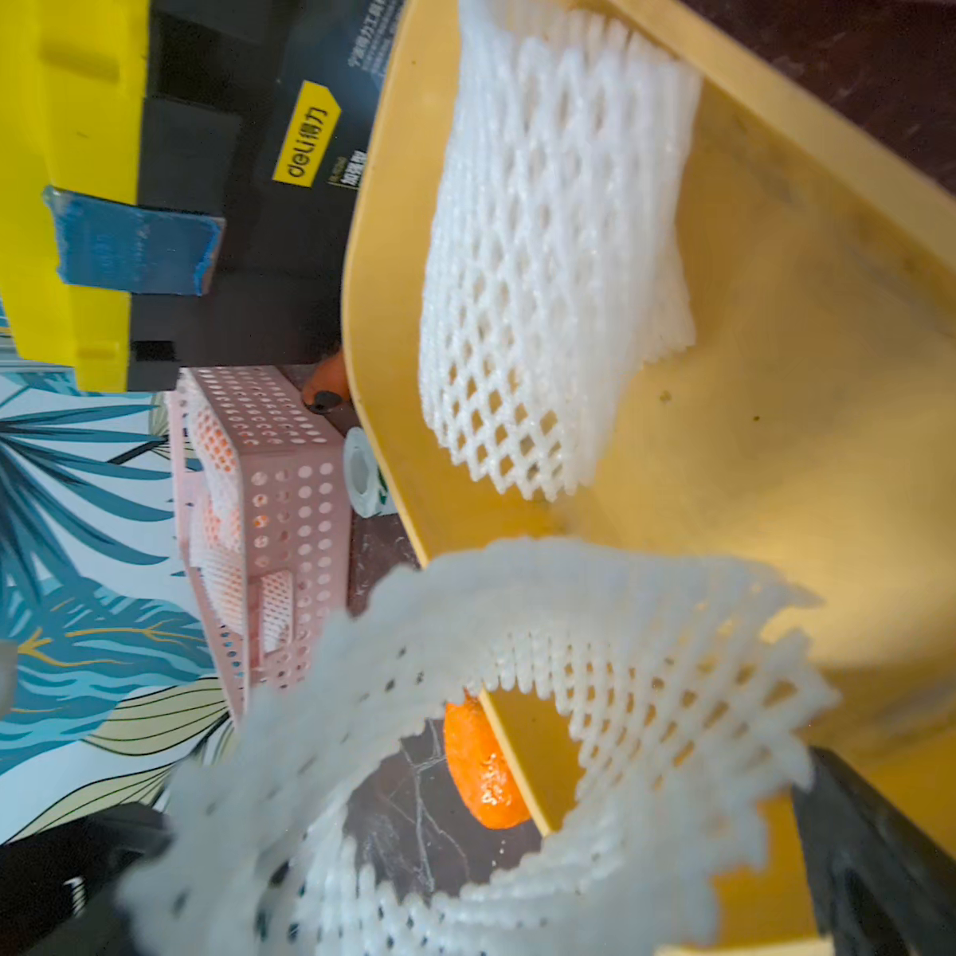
The straight-line distance between the gripper tips and the pink basket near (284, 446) is 34 centimetres.
